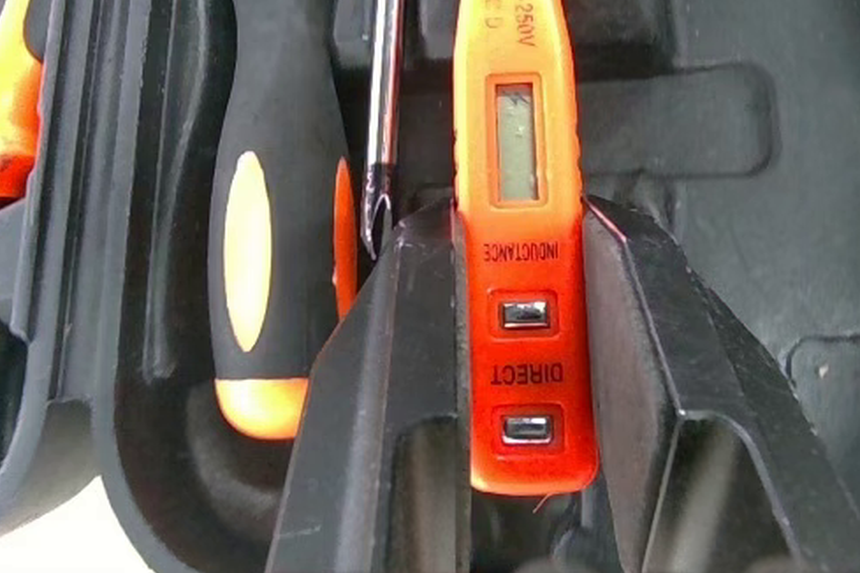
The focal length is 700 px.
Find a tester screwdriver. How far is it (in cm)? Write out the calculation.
Location: (519, 190)
Opposite edges: (456, 131), (575, 124)
Apparent size = √((575 − 456)² + (131 − 124)²) = 119 px
Actual size ≈ 1.6 cm
Depth = focal length × actual size / apparent size = 700 × 1.6 / 119 = 9.4 cm
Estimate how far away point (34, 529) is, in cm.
13.5
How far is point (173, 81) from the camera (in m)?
0.12
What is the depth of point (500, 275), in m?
0.09
